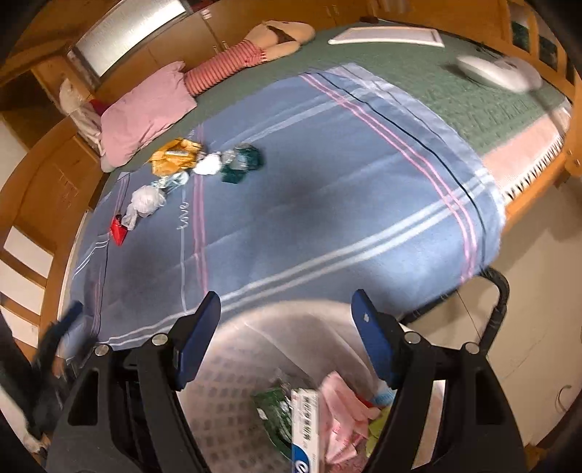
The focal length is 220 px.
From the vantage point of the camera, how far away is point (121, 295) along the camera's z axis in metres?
0.339

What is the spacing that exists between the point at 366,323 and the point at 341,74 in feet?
1.953

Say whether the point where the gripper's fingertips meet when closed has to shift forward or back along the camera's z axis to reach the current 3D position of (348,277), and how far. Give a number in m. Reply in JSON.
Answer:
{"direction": "forward", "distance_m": 0.095}

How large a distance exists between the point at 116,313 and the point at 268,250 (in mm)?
340

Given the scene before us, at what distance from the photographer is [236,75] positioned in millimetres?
830

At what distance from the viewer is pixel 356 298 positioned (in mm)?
101

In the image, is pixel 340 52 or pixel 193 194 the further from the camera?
pixel 340 52

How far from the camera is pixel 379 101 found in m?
0.347

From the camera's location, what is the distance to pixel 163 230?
1.247 feet

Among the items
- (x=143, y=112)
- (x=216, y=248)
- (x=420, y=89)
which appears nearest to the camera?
(x=216, y=248)

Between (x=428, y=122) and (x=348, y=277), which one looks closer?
(x=348, y=277)

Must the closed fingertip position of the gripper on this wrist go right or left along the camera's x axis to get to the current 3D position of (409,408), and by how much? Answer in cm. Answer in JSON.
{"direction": "right", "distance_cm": 3.1}

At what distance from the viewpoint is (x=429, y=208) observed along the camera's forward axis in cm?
22.2

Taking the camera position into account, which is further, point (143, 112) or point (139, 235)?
point (143, 112)

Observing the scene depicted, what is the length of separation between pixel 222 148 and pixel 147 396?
481 mm

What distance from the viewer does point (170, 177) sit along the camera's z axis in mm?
404

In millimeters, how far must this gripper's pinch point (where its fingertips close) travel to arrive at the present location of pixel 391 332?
67

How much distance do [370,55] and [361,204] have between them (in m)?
0.639

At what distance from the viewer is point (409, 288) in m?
0.212

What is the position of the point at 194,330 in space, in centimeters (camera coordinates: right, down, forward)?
(-3.7, 3.7, 7.8)

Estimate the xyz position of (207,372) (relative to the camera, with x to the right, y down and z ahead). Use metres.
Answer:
(-0.087, 0.145, 0.197)

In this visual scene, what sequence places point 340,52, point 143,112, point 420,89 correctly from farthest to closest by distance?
1. point 143,112
2. point 340,52
3. point 420,89

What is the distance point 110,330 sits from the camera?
0.304 m

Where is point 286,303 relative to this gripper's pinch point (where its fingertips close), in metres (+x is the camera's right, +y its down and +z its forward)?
(-0.003, 0.018, 0.047)

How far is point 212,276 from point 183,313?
0.068 metres

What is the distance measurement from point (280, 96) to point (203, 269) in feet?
1.505

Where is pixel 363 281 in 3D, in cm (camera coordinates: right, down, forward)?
(7.8, 4.6, 21.8)
